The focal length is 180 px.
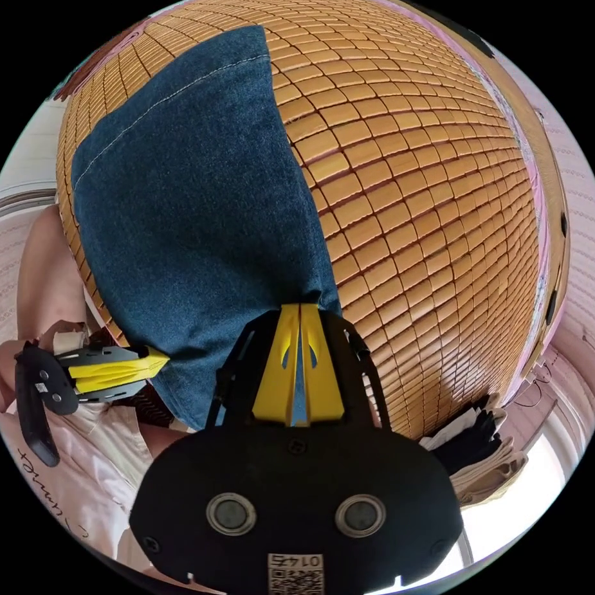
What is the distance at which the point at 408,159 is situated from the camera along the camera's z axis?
0.495 ft

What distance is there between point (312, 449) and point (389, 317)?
205mm

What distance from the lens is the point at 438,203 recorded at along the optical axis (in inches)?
6.62

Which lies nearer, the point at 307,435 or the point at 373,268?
the point at 307,435

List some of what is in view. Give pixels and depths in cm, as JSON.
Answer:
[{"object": "bamboo mat", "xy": [426, 202], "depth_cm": 16.8}]

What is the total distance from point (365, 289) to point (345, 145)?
0.531 ft

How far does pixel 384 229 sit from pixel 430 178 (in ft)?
0.33

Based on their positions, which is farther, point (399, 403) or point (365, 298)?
point (399, 403)

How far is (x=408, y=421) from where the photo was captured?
295 mm

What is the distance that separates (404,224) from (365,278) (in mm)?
81

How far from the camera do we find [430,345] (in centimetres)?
23.1

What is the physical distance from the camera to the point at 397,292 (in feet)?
0.66

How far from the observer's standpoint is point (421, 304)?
0.685 feet

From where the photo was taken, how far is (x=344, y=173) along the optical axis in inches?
6.25

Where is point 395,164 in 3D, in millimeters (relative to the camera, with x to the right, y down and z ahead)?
(109, -151, 154)

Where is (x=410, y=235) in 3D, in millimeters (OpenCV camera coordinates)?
(131, -73, 181)

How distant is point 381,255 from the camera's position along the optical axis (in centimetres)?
18.8

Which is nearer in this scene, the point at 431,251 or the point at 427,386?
the point at 431,251
